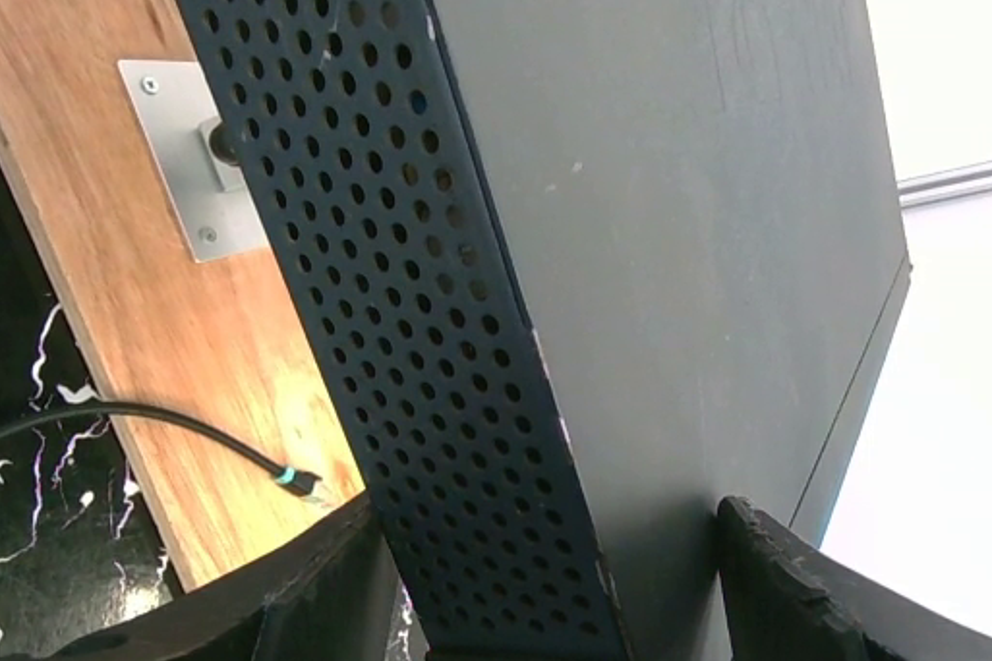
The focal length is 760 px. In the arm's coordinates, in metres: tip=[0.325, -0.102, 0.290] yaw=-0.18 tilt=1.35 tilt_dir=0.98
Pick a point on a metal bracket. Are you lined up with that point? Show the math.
Metal bracket: at (171, 99)
Where the gripper would land if lowered vertically: (561, 514)
Error right in the image ≈ 0.057 m, ignoring height (the point only appears left of the landing spot because of the viewpoint)
Error up in the image ≈ 0.226 m
Image right, in the arm's axes = (cos(yaw), sin(yaw)) = (cos(-0.18), sin(-0.18)) = (0.984, -0.179)
Image up, in the arm's axes = (-sin(yaw), cos(yaw)) = (0.179, 0.984)
Move = error right · image right + error up · image up = 0.057 · (0.984, -0.179) + 0.226 · (0.179, 0.984) = (0.097, 0.212) m
Target = tip + move = (0.325, -0.102) + (0.097, 0.212) = (0.422, 0.110) m
Length of the move = √(0.097² + 0.212²) = 0.233 m
Lined up (within 0.02 m)? 0.233 ≥ 0.02, so no
